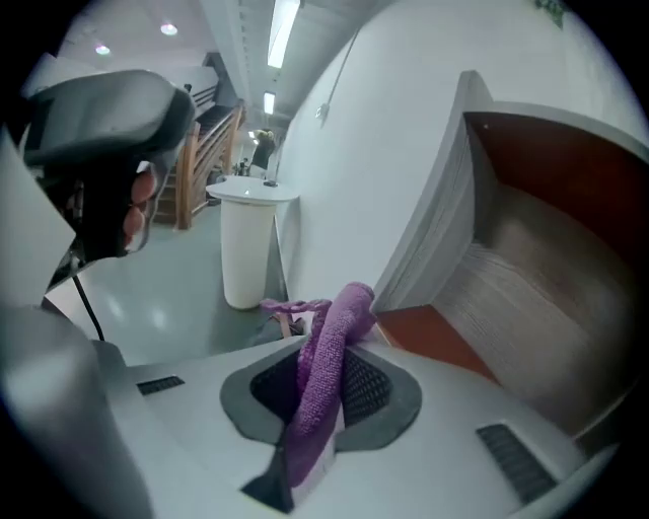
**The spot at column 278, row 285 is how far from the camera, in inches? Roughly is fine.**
47 in

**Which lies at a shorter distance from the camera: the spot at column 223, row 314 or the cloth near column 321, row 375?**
the cloth near column 321, row 375

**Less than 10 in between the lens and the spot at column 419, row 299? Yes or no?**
yes

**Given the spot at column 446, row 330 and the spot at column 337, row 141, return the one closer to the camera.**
the spot at column 446, row 330

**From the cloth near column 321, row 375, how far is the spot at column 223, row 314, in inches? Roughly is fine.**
42 in

